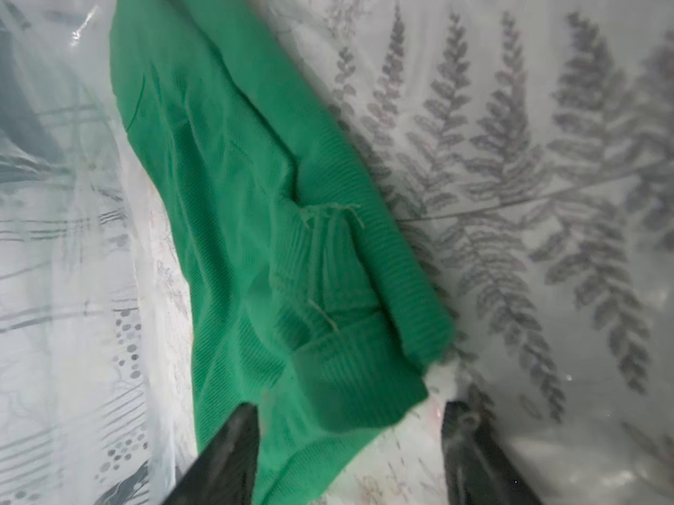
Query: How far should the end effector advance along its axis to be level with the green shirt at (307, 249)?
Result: 1.0 inches.
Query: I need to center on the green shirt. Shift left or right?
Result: Left.
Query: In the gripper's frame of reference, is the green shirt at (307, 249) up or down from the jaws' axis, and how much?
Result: 1.3 inches up.
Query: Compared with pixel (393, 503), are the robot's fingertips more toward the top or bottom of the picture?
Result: Top.
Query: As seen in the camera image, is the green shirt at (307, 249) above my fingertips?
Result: Yes.
